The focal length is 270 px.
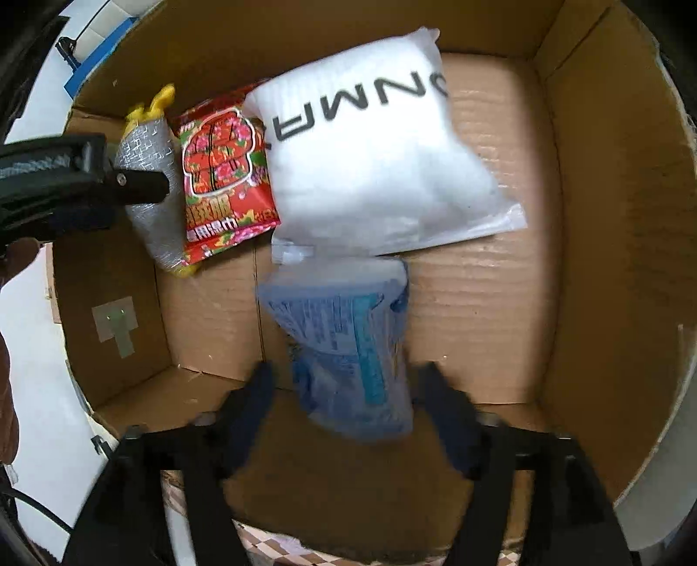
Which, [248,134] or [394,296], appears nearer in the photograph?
[394,296]

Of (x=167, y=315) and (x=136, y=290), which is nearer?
(x=136, y=290)

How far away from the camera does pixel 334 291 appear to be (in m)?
0.10

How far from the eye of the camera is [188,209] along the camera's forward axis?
5.10 inches

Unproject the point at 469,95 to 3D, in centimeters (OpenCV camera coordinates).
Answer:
(7.0, -11.6, 11.1)

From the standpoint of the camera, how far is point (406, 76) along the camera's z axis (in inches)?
2.80

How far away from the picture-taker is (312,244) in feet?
0.38

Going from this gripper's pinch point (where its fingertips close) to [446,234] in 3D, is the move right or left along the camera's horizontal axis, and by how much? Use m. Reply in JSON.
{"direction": "right", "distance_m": 0.042}

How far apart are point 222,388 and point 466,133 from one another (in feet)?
0.79

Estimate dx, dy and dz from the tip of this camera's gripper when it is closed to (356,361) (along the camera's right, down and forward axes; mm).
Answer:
(2, -11, -25)

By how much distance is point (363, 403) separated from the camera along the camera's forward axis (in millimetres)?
112

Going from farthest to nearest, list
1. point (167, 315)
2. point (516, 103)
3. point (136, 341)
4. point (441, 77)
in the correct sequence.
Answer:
1. point (167, 315)
2. point (136, 341)
3. point (516, 103)
4. point (441, 77)

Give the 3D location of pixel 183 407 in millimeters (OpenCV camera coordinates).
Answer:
(-122, 83, 159)

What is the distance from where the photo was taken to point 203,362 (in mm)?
203

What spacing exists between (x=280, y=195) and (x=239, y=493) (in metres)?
0.14

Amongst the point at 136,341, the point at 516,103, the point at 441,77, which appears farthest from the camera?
the point at 136,341

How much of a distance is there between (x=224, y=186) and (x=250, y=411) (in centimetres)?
11.3

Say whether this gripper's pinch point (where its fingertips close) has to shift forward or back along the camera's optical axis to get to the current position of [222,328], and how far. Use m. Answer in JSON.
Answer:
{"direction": "forward", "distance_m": 0.059}

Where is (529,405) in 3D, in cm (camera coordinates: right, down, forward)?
(12.1, 7.3, 13.8)

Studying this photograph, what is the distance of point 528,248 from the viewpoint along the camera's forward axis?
124 millimetres

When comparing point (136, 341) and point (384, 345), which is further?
point (136, 341)

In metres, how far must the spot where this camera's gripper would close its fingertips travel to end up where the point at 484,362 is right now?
0.08

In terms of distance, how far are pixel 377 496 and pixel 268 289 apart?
10.5 centimetres

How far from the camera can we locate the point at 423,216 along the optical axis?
100 millimetres

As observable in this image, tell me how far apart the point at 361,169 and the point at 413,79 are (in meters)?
0.04

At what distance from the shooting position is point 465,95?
112 mm
